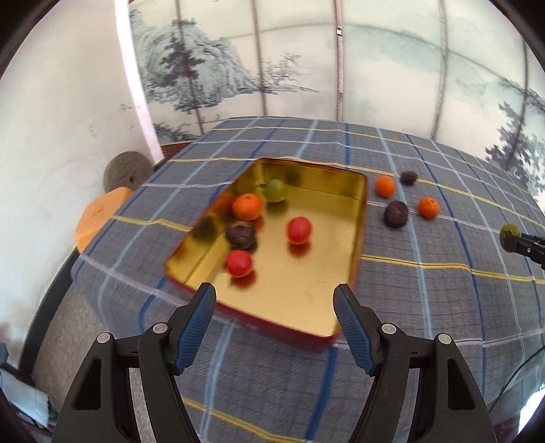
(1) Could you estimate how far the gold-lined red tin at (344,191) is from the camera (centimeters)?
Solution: Roughly 30.8 cm.
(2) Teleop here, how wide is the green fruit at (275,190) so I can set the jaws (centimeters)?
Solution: That'd be about 3.6 cm.
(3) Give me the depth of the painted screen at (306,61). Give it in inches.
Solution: It's 29.8 in away.
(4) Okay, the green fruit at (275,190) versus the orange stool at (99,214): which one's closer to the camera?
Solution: The green fruit, it seems.
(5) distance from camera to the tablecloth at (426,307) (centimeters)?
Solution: 17.7 cm from the camera.
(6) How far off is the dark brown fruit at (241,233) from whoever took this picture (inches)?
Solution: It's 9.7 in away.
